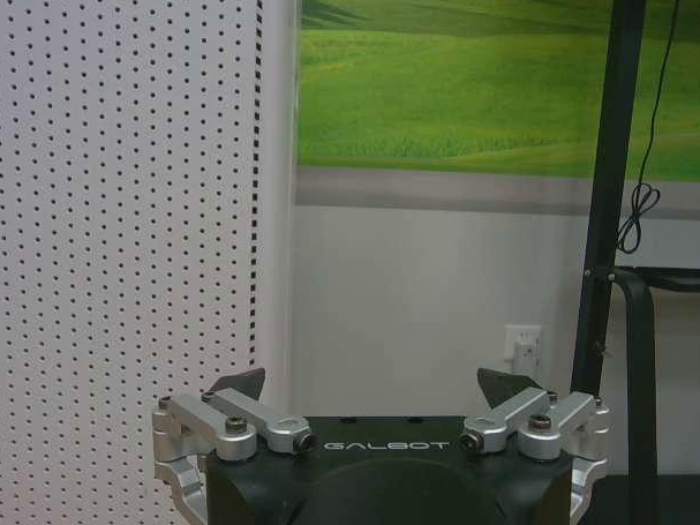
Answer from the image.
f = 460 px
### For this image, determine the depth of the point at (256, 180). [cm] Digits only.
48.6

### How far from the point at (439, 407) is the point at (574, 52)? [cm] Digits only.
85.0

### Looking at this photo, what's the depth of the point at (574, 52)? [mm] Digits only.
998

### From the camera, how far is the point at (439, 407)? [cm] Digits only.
106.8

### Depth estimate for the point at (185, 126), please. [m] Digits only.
0.469

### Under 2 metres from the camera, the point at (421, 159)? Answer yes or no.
Yes.

